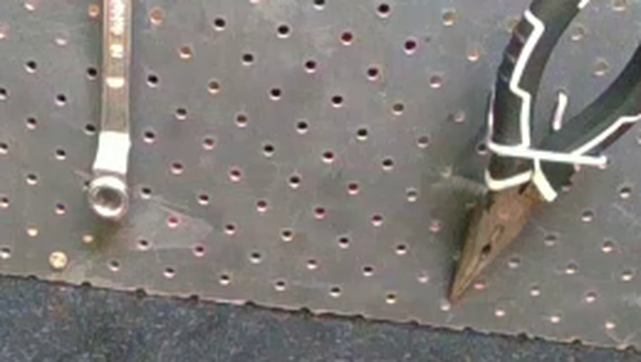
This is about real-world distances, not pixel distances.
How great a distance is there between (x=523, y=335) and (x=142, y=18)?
0.228 metres

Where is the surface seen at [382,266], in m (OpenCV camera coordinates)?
(0.027, 0.040, 0.373)

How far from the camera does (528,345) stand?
1.264 feet

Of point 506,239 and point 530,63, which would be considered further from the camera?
point 506,239

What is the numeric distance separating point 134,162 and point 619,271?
8.82 inches

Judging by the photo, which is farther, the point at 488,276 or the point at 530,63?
the point at 488,276

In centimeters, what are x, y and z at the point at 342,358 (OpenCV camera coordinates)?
(0.9, 7.9, 35.8)

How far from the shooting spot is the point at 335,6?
0.325 meters

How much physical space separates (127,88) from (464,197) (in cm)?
15.3

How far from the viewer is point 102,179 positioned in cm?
33.2

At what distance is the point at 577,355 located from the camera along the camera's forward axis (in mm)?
383

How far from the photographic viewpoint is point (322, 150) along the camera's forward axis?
1.147ft

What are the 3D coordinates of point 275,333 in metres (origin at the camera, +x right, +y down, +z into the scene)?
(-0.021, 0.070, 0.366)

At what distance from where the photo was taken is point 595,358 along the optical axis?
0.383 m

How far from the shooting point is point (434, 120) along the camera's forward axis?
346 millimetres

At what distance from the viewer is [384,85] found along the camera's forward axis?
339mm

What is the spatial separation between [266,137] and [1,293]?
145mm

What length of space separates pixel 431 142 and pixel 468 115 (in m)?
0.019

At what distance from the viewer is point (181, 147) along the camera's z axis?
347 mm

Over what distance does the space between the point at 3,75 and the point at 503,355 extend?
255 millimetres
